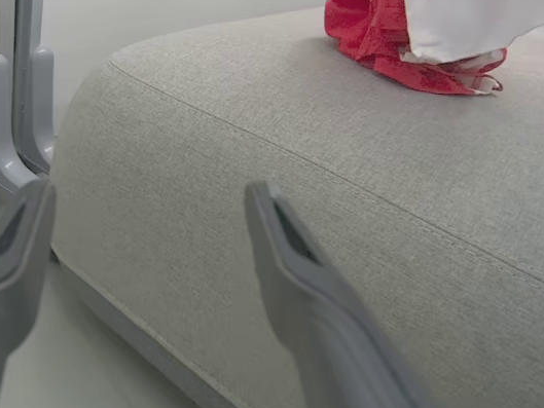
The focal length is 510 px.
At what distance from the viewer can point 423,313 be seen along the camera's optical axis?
32.7cm

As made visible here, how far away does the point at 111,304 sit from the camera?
0.49m

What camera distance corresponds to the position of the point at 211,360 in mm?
430

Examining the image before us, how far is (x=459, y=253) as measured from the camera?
12.79 inches

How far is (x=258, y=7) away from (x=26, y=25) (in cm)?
64.2

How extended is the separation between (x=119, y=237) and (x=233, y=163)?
14.2 cm

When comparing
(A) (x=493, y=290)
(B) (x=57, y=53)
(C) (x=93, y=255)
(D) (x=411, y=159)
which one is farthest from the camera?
(B) (x=57, y=53)

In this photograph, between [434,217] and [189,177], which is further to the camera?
[189,177]

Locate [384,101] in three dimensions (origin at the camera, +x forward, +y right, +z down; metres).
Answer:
(0.416, 0.086, -0.082)

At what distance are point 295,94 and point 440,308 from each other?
0.18m

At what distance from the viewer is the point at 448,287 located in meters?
0.32

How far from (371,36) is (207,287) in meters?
0.26

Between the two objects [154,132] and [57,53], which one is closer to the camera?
[154,132]

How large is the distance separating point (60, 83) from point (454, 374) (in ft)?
2.15

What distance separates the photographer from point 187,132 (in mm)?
387

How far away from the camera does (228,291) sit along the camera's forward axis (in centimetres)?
39.2

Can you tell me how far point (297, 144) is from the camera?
366mm

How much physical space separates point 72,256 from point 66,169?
0.308 feet

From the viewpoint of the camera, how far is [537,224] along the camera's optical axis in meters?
0.33

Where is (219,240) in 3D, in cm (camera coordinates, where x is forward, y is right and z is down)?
(38.2, -4.0, 2.7)

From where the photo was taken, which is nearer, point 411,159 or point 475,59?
point 411,159

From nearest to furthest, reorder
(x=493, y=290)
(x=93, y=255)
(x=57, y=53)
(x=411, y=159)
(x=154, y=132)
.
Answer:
1. (x=493, y=290)
2. (x=411, y=159)
3. (x=154, y=132)
4. (x=93, y=255)
5. (x=57, y=53)

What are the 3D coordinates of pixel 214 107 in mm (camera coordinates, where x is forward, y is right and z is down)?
(390, -45, -76)
